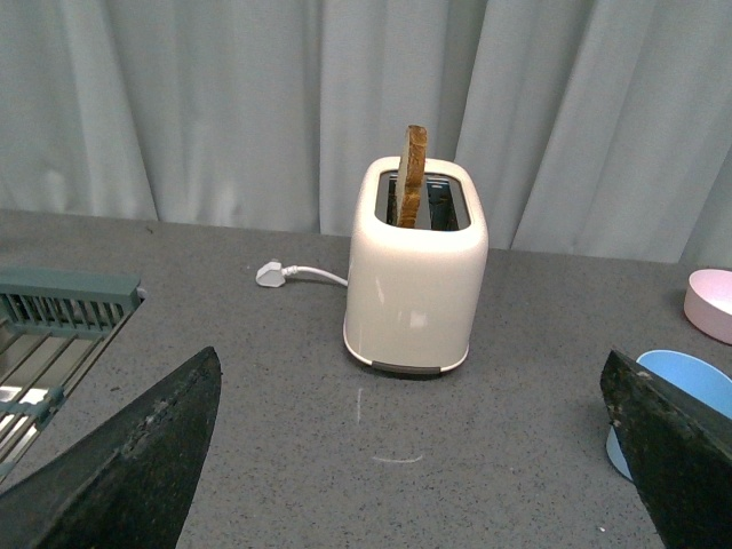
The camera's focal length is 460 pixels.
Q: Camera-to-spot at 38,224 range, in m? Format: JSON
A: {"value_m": 0.734}
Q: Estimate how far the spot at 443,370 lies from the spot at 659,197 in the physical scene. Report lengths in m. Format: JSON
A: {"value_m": 0.446}
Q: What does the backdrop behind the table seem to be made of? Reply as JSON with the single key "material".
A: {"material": "fabric"}
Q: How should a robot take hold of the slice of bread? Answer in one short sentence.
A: Pinch it gently by its raised end and lift it straight up so that it doesn't crumble or catch.
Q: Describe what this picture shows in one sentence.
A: A cream toaster with a slice of bread sticking out stands on a dark grey speckled table in front of a pale grey curtain, with a grey-green rack on the left and blue and pink round containers on the right.
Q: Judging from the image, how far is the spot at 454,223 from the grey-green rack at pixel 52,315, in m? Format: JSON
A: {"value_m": 0.543}
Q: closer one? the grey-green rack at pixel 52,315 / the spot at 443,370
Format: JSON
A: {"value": "spot at 443,370"}
